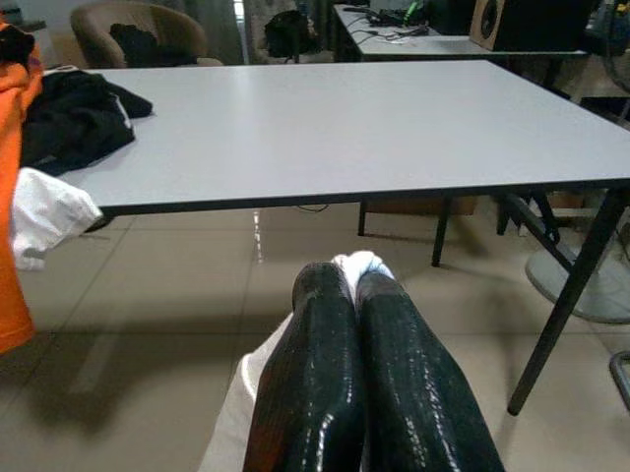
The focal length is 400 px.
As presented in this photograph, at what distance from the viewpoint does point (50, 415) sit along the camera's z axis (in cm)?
93.6

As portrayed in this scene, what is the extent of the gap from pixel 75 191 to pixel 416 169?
0.430 meters

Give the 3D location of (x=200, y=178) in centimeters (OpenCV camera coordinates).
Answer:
(-15.5, -7.6, 53.0)

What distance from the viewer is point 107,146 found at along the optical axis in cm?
57.7

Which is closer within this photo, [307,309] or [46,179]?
[307,309]

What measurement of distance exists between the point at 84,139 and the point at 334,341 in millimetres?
604

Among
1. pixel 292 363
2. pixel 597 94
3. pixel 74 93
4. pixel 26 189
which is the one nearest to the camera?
pixel 292 363

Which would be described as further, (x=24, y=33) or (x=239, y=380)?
(x=24, y=33)

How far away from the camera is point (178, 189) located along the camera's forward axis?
0.509 metres

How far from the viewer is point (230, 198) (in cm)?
49.2

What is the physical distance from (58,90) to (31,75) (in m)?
0.036

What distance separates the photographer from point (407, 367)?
0.062 m

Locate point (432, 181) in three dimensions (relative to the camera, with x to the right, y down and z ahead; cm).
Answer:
(15.1, -7.1, 51.9)

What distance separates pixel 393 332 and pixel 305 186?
45.2 centimetres

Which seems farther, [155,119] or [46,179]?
[155,119]

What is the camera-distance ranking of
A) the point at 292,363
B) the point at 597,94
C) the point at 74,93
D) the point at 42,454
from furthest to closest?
the point at 597,94 → the point at 42,454 → the point at 74,93 → the point at 292,363

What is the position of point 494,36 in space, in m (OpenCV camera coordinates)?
(0.512, -0.574, 1.141)

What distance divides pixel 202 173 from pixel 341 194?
0.192 meters

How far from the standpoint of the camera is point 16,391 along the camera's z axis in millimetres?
985

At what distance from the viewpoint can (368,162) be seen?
1.842 feet

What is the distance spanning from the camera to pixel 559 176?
532 millimetres

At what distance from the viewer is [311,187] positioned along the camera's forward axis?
51.0 centimetres

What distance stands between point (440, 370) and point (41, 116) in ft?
2.100
